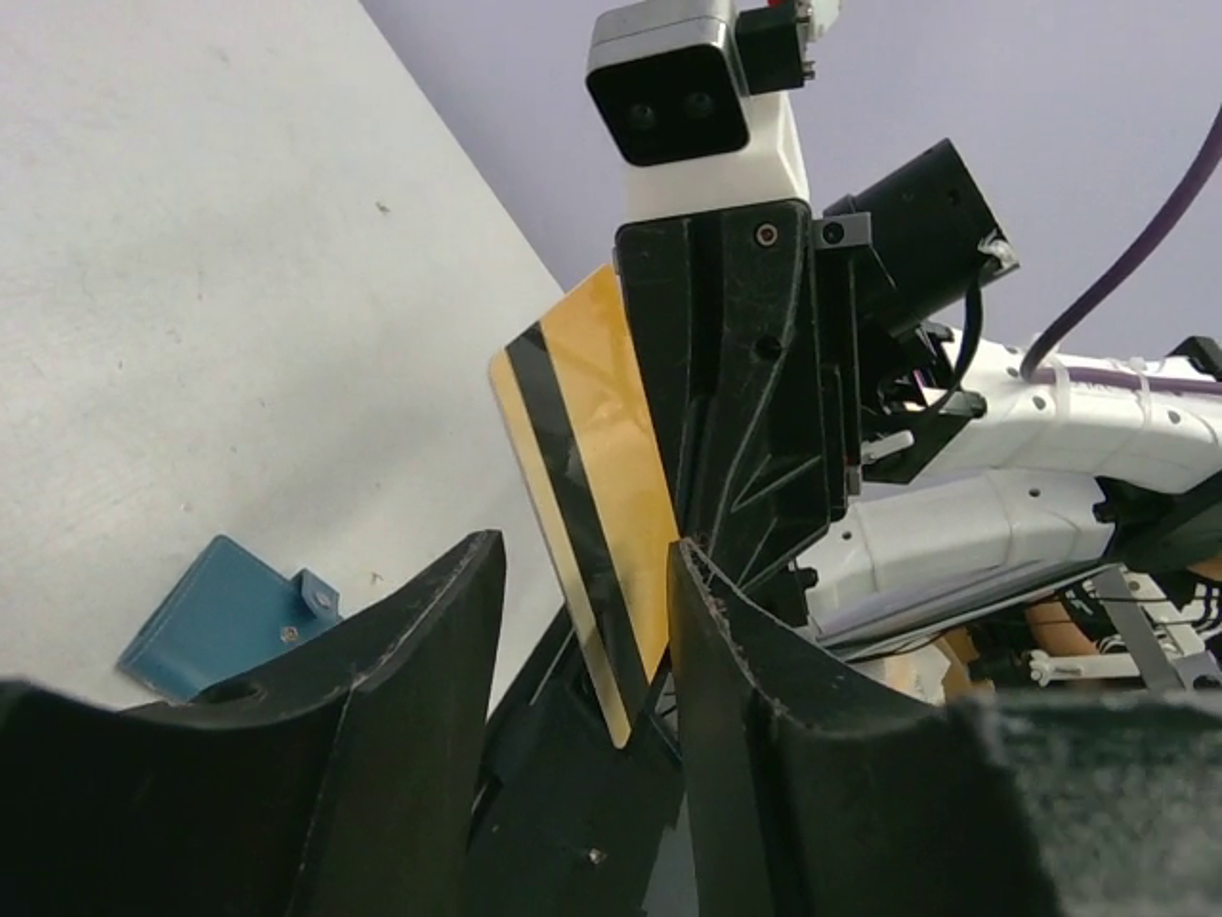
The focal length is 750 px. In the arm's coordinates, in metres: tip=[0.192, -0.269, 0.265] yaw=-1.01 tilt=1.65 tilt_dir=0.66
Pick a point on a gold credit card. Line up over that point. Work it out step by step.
Gold credit card: at (566, 381)
Spot straight below the gripper: (582, 553)
Offset right in the image ≈ -0.027 m
Offset up in the image ≈ 0.011 m
Image right, in the arm's axes = (cos(yaw), sin(yaw)) = (cos(-1.01), sin(-1.01)) = (0.532, -0.847)
Image up, in the arm's axes = (-sin(yaw), cos(yaw)) = (0.847, 0.532)
Move = offset right × image right + offset up × image up = -0.027 × (0.532, -0.847) + 0.011 × (0.847, 0.532) = (-0.005, 0.029) m
Target = tip + move = (0.192, -0.269) + (-0.005, 0.029) = (0.187, -0.240) m
Distance to move = √((-0.005)² + 0.029²) = 0.029 m
Lined up before the move (within 0.02 m)? 0.029 ≥ 0.02, so no
